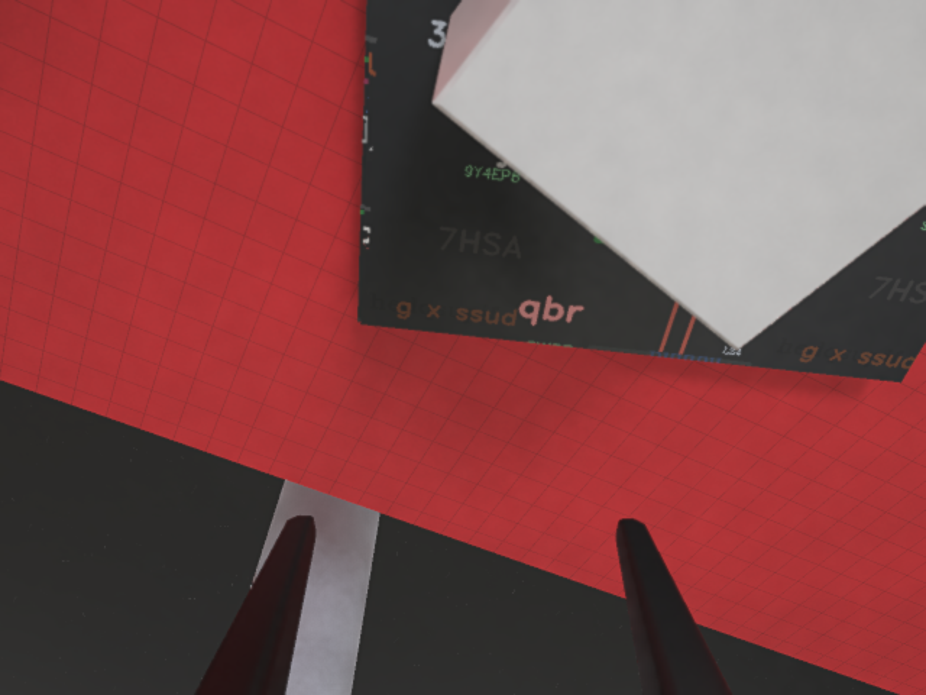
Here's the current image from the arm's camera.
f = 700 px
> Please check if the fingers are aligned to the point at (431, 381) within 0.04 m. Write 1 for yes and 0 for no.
1
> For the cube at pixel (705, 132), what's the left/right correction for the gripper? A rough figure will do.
0.03 m right
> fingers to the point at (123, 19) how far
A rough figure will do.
0.13 m
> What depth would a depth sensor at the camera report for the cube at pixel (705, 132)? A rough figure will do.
0.09 m
